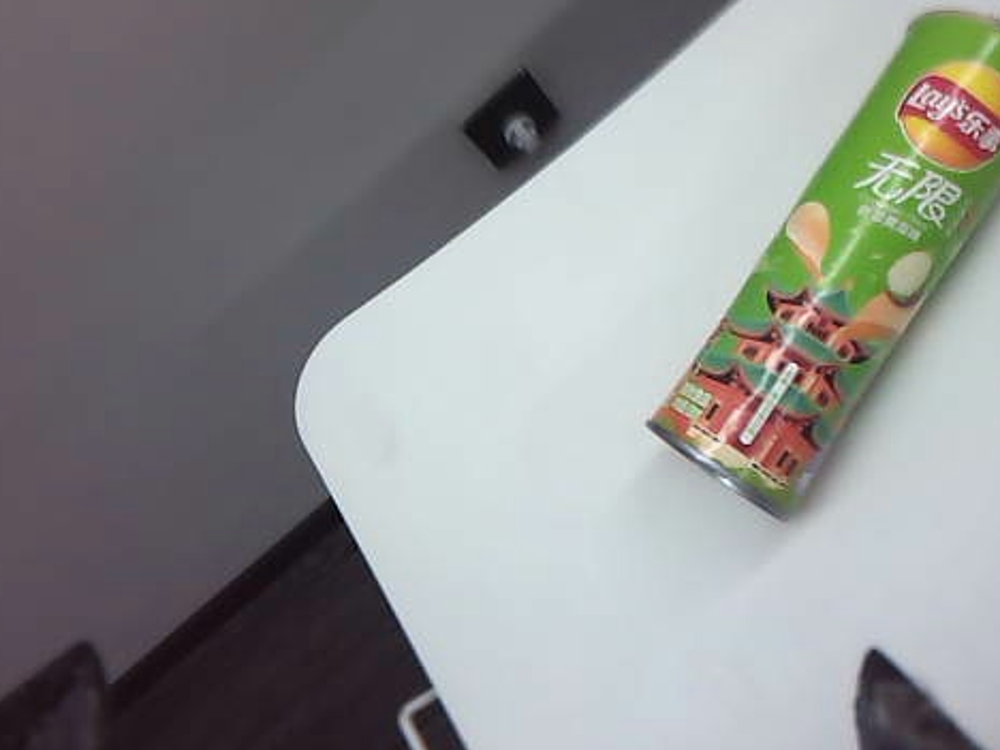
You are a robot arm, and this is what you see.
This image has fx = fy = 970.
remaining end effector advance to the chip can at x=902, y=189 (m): 0.278
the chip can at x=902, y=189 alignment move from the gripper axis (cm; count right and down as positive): [+13.4, +6.5]
